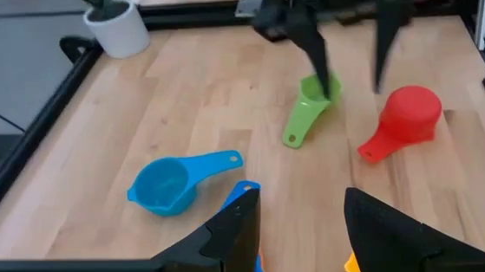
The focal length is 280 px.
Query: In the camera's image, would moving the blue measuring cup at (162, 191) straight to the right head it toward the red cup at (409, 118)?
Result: Yes.
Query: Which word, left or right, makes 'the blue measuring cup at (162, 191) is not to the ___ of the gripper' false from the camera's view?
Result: Left.
